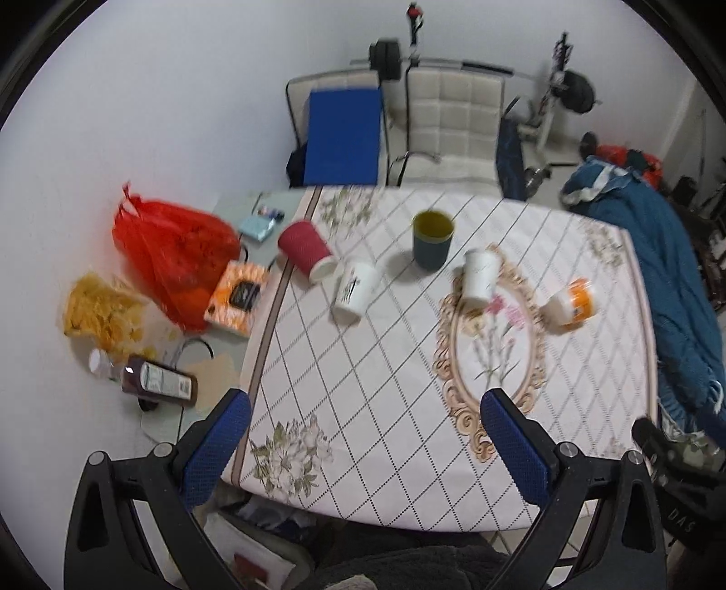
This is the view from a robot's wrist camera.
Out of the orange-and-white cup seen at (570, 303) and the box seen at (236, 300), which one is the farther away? The box.
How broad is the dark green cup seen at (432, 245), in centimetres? 6.4 cm.
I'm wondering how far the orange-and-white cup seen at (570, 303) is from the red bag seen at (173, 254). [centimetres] 73.8 cm.
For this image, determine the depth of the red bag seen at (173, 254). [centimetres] 44.2 cm.
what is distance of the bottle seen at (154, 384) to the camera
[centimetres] 36.4 cm.
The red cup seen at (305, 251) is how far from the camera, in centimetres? 49.6 cm.
